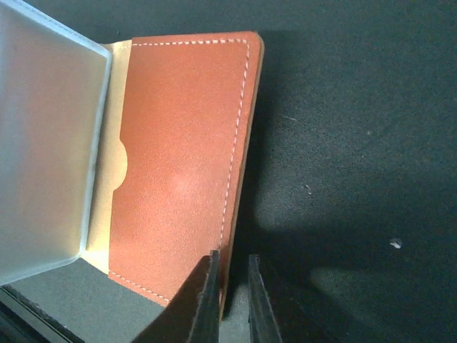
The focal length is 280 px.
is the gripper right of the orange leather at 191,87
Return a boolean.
True

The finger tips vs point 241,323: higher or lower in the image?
Higher

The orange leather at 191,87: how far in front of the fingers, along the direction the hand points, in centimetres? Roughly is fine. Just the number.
3

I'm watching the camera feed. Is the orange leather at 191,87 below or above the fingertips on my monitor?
Above

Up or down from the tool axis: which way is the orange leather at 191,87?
up

